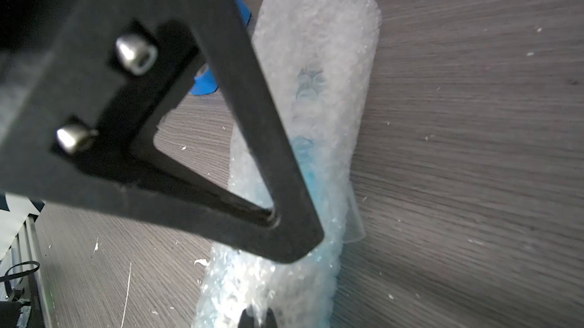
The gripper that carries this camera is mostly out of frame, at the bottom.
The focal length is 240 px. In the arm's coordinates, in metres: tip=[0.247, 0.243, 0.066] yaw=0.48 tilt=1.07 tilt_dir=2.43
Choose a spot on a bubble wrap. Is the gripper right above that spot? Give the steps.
Bubble wrap: pixel (316, 36)
Where the gripper would land: (320, 320)
Error right in the picture ≈ 0.037 m
Error up in the picture ≈ 0.140 m
Picture right, in the arm's axes = (cos(yaw), sin(yaw)) = (cos(0.48), sin(0.48)) = (0.887, 0.462)
Picture up, in the arm's axes = (-sin(yaw), cos(yaw)) = (-0.462, 0.887)
Move = error right × picture right + error up × picture up = 0.037 × (0.887, 0.462) + 0.140 × (-0.462, 0.887) = (-0.032, 0.141) m
Target = tip + move = (0.247, 0.243) + (-0.032, 0.141) = (0.215, 0.384) m
Length of the move = √((-0.032)² + 0.141²) = 0.145 m
Lined up (within 0.02 m)? 0.145 ≥ 0.02, so no
